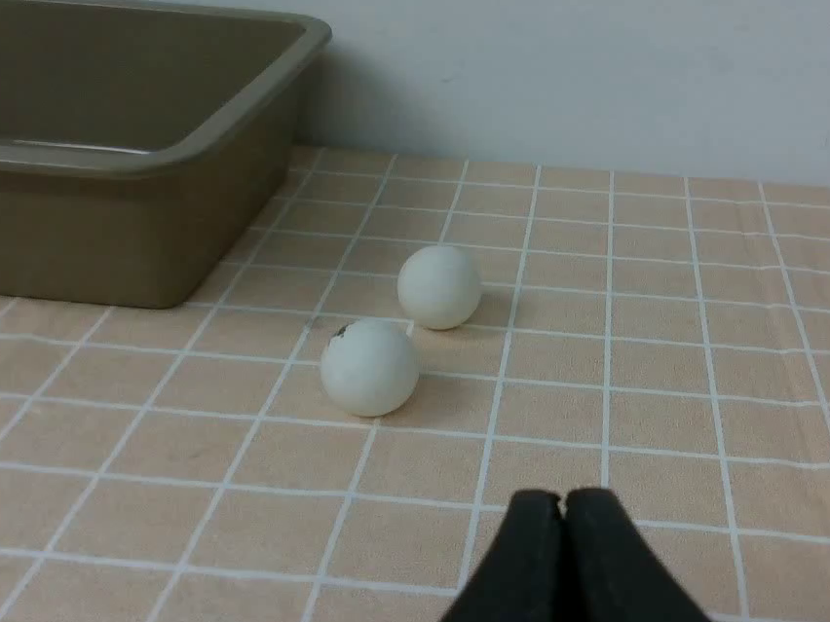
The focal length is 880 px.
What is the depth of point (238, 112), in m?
0.404
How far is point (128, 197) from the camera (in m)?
0.373
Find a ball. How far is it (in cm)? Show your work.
Pixel: (370, 366)
Edges: (320, 367), (418, 367)
Size in the image = 418 - 320 = 98 px
True size ≈ 3.9 cm
Distance = focal length · true size / size in the image = 880 · 3.9 / 98 = 35.0 cm
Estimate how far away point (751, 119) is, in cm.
56.5
